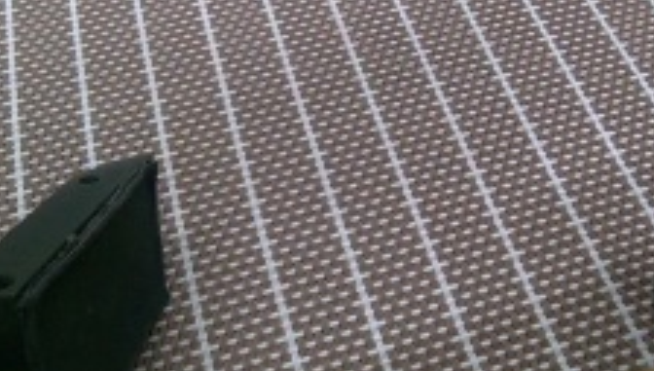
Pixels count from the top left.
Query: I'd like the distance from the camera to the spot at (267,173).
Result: about 11.3cm
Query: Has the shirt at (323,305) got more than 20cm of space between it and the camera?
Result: I don't see the shirt anywhere in the frame.
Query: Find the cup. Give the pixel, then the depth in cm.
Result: No cup in view, so I can't say.
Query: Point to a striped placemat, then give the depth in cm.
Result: (351,100), 11.9cm
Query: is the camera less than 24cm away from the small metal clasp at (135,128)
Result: This image doesn't seem to have a small metal clasp in it.
